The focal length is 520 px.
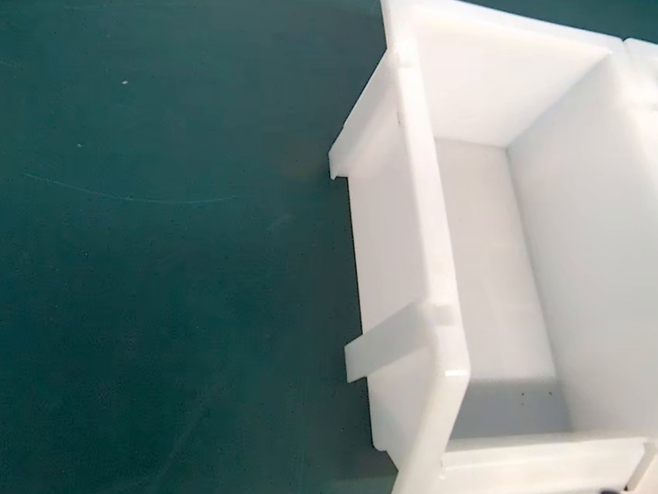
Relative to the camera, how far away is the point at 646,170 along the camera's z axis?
0.21 metres

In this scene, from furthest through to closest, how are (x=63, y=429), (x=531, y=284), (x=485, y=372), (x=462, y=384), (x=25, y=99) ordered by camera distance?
(x=531, y=284), (x=485, y=372), (x=25, y=99), (x=63, y=429), (x=462, y=384)

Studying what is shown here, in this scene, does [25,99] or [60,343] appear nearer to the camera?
[60,343]

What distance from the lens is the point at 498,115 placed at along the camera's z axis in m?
0.26

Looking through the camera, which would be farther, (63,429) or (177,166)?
(177,166)

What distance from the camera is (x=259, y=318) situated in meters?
0.21

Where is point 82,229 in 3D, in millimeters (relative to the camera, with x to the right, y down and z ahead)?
(-96, -7, 203)

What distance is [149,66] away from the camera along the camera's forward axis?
23.5 centimetres

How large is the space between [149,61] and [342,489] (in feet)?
0.62

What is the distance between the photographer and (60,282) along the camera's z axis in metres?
0.20

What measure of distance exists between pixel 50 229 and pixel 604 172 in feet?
0.76

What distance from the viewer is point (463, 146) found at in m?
0.28

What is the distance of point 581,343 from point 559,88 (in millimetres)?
111

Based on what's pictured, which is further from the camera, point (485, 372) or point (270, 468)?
point (485, 372)

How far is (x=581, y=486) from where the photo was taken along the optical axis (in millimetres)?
200

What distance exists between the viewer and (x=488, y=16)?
8.12 inches

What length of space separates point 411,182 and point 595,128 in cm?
11.5

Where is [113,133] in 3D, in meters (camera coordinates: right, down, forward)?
(-0.092, -0.045, 0.219)

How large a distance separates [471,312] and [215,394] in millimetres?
121

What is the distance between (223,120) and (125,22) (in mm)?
64

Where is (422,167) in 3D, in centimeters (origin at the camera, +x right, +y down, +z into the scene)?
(3.1, -2.4, 17.0)

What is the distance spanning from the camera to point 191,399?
7.78 inches

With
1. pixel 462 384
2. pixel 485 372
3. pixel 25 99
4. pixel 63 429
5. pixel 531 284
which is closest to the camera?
pixel 462 384
